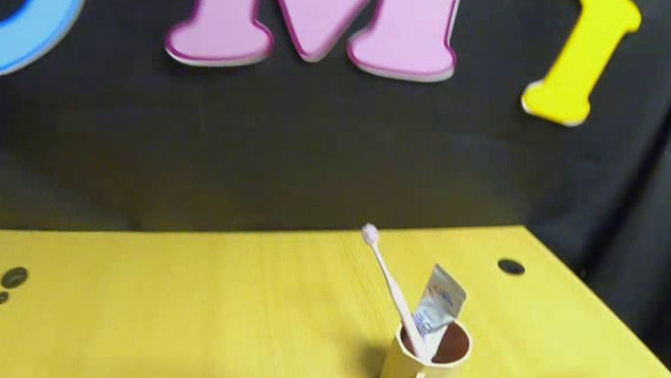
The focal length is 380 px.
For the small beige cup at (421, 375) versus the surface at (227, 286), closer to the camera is the small beige cup at (421, 375).
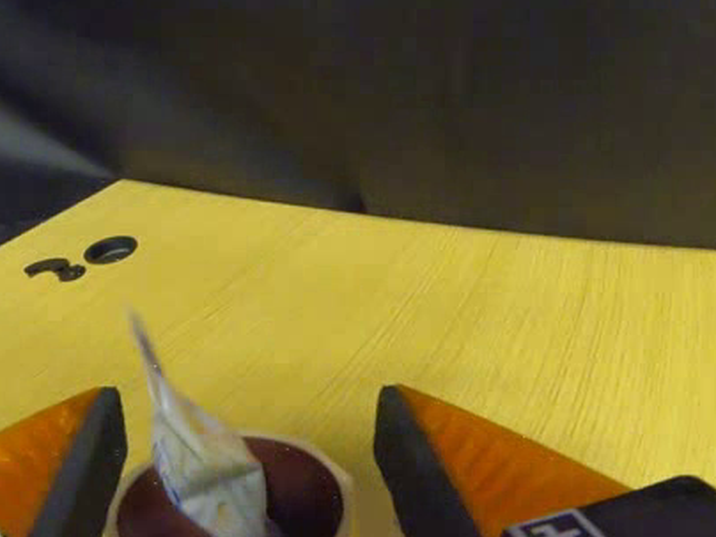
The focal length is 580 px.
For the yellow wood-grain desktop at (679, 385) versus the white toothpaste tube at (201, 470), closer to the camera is the white toothpaste tube.
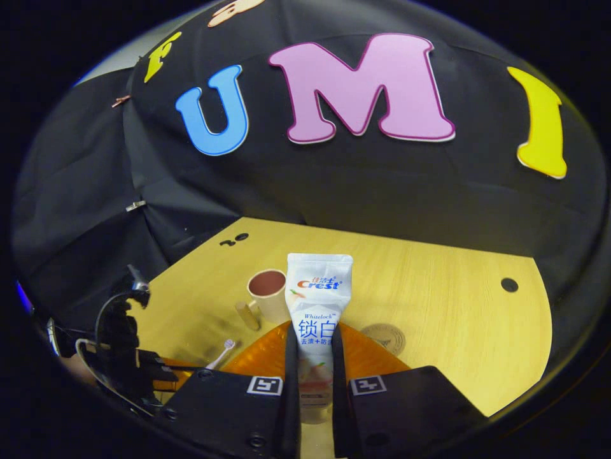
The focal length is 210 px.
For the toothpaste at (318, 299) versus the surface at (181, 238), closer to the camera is the toothpaste at (318, 299).
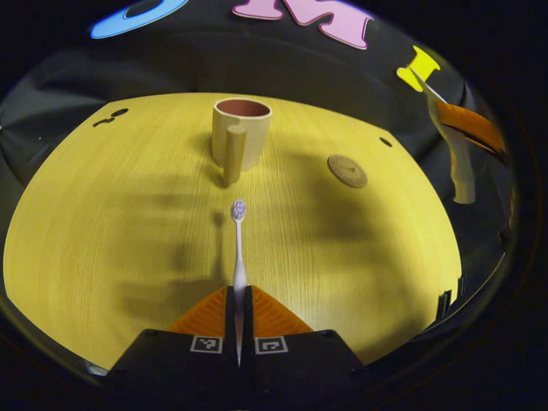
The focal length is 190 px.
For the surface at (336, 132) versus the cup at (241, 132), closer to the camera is the cup at (241, 132).
